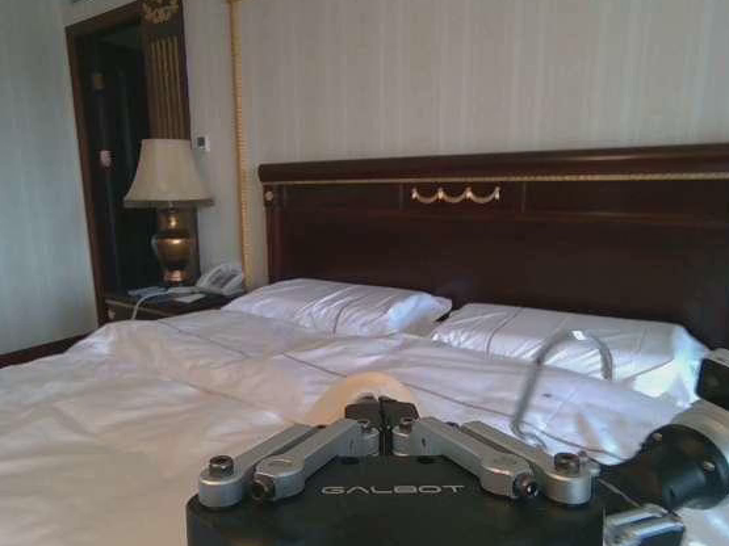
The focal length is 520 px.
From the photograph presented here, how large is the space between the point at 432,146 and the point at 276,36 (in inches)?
37.10

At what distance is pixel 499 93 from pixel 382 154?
0.51 meters

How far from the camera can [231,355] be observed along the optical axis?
1.36 meters

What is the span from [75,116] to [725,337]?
370.5 centimetres

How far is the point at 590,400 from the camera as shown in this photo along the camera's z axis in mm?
1032

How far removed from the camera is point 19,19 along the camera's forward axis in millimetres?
3086

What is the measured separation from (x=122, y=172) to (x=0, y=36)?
99.0cm

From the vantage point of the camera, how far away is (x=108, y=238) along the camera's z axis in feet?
11.39

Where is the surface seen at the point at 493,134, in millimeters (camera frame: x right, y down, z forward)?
(456, -491, 1869)

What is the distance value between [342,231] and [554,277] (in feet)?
2.93

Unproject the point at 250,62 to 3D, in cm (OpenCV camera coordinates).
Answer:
(-53.8, -99.1, 245.0)

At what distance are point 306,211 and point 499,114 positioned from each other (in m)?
0.92

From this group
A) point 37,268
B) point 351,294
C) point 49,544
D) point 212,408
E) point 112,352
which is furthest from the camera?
point 37,268

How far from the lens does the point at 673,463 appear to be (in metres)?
0.41

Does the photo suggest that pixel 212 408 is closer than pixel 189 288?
Yes

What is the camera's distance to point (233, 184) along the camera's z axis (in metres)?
2.63

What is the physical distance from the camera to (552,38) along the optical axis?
1722 mm

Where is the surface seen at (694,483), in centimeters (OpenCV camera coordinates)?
(25.6, 16.4, 40.0)

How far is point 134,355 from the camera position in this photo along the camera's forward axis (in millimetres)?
1512

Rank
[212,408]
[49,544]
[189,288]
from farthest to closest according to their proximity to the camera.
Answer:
[189,288] → [212,408] → [49,544]

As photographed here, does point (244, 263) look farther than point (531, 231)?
Yes

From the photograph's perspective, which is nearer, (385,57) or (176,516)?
(176,516)

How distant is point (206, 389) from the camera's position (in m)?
1.25
